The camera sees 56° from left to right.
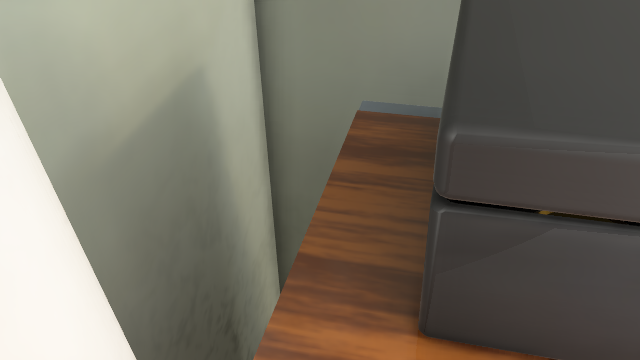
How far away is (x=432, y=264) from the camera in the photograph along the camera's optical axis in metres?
0.280

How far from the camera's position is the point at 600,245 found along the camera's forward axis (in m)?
0.251

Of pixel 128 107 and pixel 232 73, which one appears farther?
pixel 232 73

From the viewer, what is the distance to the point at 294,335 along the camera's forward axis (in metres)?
0.312

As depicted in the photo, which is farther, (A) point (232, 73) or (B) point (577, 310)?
(A) point (232, 73)

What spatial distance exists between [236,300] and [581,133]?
557 millimetres

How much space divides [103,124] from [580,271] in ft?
1.021

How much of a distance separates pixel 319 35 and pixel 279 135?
147 millimetres

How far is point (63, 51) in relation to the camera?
14.17 inches

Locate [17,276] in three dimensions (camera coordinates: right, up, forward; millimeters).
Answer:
(-76, -24, 149)

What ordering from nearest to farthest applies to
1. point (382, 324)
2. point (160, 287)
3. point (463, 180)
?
point (463, 180)
point (382, 324)
point (160, 287)

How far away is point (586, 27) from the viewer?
0.323 m

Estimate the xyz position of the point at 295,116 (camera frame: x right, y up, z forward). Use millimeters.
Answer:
(-30, 78, 733)

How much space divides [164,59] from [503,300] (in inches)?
12.97

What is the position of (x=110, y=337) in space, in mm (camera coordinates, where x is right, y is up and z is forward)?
(-69, -52, 197)

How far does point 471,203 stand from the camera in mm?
390

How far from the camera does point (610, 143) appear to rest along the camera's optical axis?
22.9 centimetres

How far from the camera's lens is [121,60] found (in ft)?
1.383

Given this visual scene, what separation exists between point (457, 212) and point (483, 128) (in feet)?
0.135

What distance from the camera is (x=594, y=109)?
0.814 ft

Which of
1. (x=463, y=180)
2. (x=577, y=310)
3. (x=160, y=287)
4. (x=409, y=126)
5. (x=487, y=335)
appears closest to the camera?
(x=463, y=180)

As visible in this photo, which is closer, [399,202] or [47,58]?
[47,58]

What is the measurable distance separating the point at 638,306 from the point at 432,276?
0.090 meters
